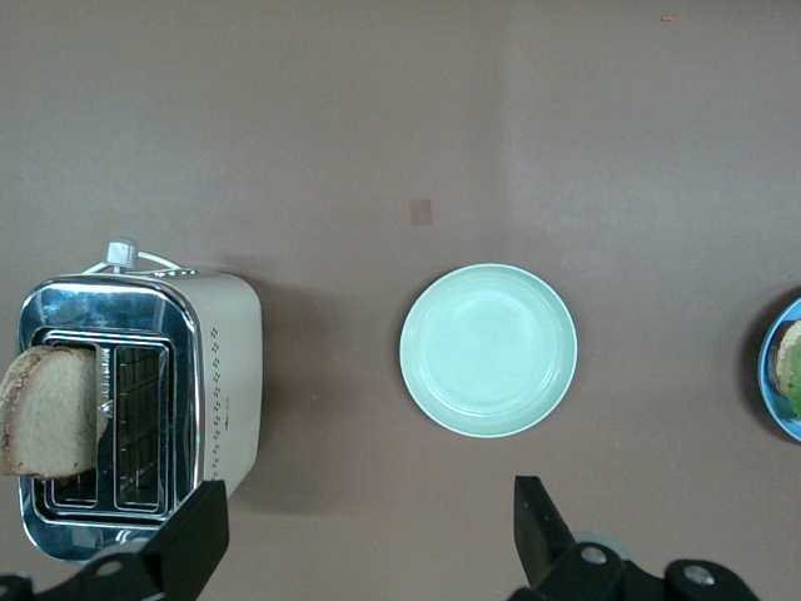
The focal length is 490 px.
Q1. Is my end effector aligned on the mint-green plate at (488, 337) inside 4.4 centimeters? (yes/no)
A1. no

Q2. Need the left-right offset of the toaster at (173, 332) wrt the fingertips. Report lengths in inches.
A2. left by 6.9 inches

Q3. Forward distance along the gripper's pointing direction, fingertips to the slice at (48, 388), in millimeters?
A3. 197 millimeters

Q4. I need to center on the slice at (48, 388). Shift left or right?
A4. left

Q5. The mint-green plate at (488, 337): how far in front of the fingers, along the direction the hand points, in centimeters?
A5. 39.4 centimeters

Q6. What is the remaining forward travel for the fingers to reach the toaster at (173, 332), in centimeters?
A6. 22.3 centimeters

